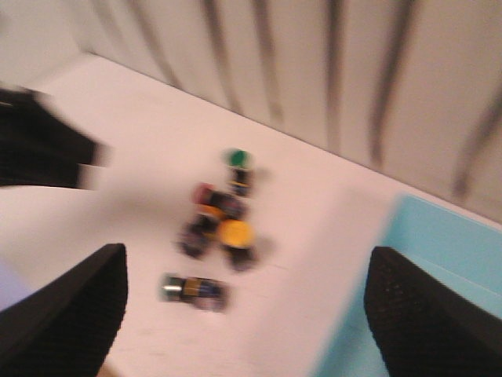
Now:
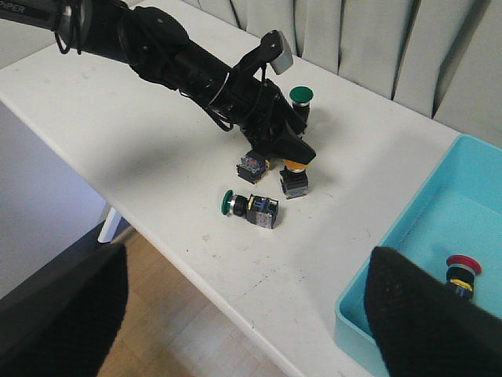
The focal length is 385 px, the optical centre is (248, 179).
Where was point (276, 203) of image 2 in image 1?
[220, 284]
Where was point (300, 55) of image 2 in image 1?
[240, 112]
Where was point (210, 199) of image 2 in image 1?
[150, 284]
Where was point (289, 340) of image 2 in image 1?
out of view
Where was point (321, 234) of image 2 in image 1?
[273, 314]
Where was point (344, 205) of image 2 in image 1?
[295, 276]
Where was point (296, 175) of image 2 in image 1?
[241, 250]
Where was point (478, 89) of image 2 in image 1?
[416, 143]
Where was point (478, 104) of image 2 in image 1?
[418, 156]
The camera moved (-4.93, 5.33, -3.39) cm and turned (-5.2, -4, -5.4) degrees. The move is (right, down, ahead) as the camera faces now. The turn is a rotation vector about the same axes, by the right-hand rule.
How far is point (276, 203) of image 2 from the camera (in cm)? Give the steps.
Same point in image 1: (220, 284)
Lens distortion: small
Corrected for the turn = (220, 284) rotated by (5.2, 4, 5.4) degrees = (239, 245)
Shift in y = 245 - 203 = 42 px
Pixels from centre = 245 - 179 = 66 px
Depth = (focal length · move down - pixels from centre · move ahead) / shift = (385 · 5.33 - 66 · (-3.39)) / 42 = (2052.05 - (-223.74)) / 42 = 2275.79 / 42 = 54.2 cm
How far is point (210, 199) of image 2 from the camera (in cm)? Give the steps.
Same point in image 1: (150, 284)
Lens distortion: small
Corrected for the turn = (150, 284) rotated by (5.2, 4, 5.4) degrees = (172, 238)
Shift in y = 238 - 199 = 39 px
Pixels from centre = 238 - 179 = 59 px
Depth = (focal length · move down - pixels from centre · move ahead) / shift = (385 · 5.33 - 59 · (-3.39)) / 39 = (2052.05 - (-200.01)) / 39 = 2252.06 / 39 = 57.7 cm
